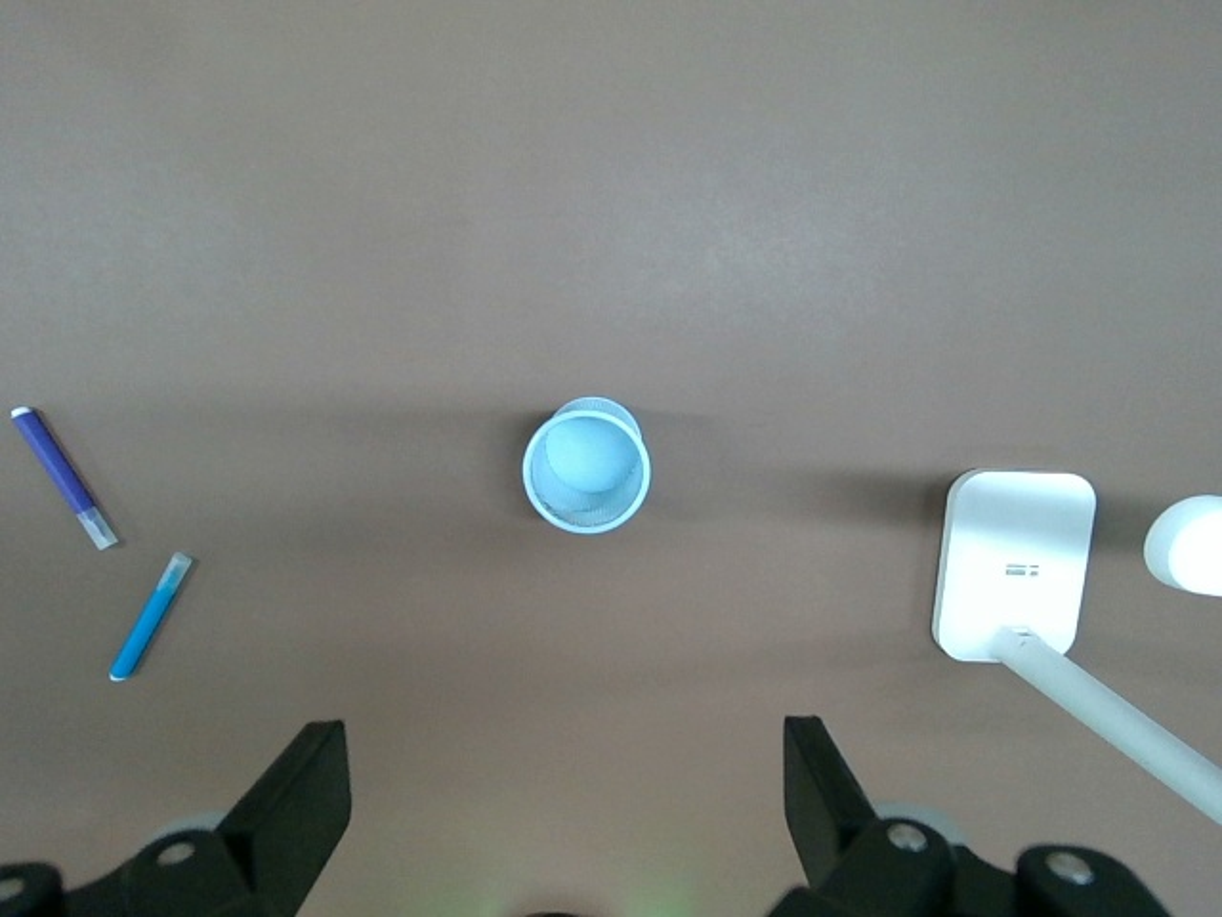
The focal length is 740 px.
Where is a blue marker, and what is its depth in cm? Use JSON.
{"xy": [27, 419], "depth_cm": 60.1}
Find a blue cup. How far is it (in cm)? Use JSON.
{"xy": [587, 472], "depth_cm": 60.3}
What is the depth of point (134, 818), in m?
0.687
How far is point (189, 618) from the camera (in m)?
0.646
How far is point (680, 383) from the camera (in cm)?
60.0
